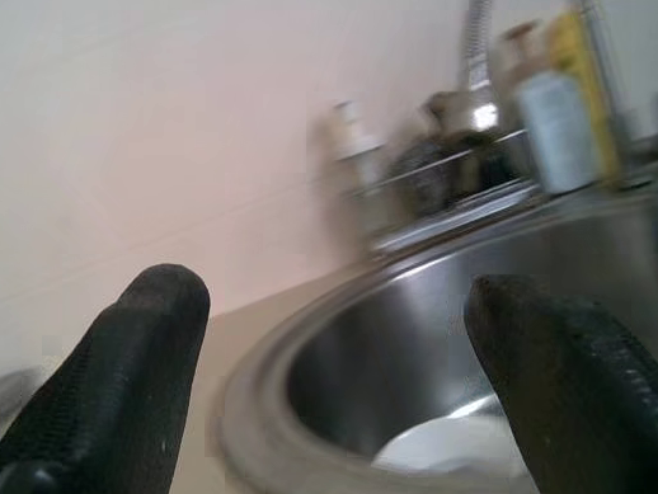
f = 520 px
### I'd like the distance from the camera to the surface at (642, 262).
around 461 mm

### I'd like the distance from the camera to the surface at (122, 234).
around 602 mm

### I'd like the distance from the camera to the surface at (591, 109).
around 544 mm

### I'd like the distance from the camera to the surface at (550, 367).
around 77 mm

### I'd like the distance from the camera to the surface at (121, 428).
around 61 mm

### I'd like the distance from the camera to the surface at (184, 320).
around 89 mm

